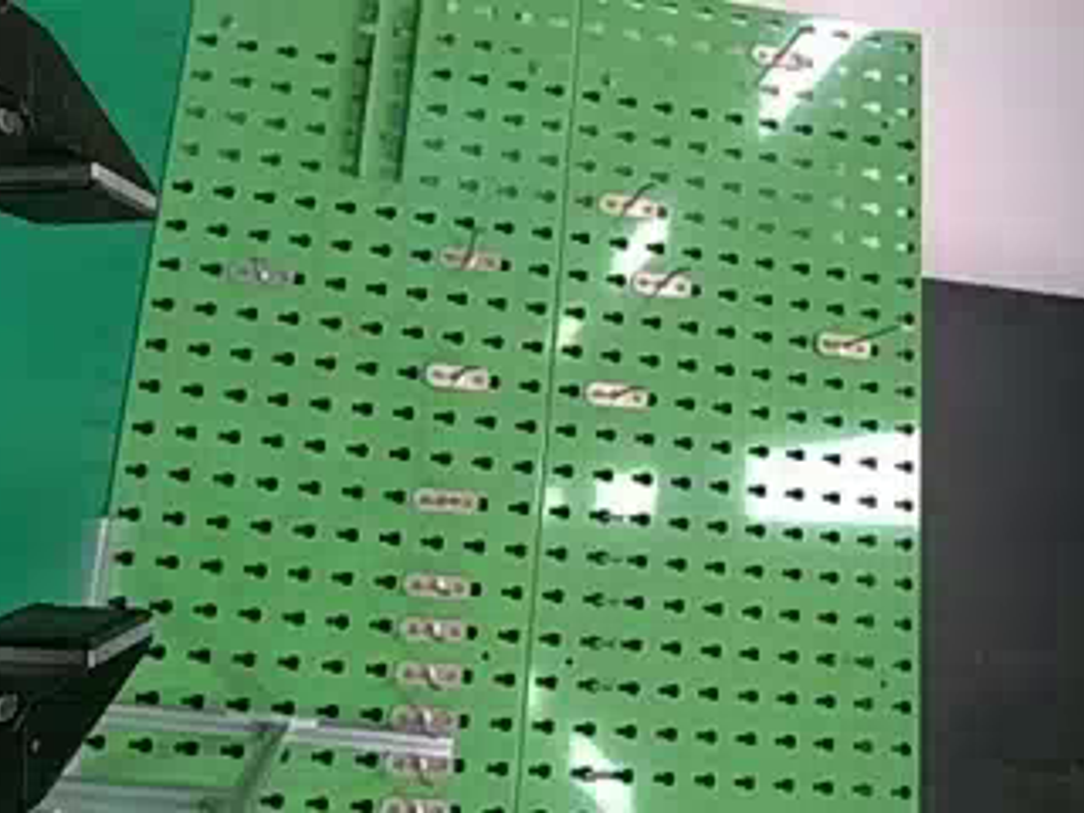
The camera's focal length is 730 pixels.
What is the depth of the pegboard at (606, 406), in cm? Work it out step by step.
Real size ≈ 98.9 cm
Opposite edges: (130, 406), (916, 406)
Size in the image = 916 - 130 = 786 px
Depth = focal length · real size / size in the image = 730 · 98.9 / 786 = 91.9 cm
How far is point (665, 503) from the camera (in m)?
0.902
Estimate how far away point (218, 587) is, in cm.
83.2
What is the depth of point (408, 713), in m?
0.835
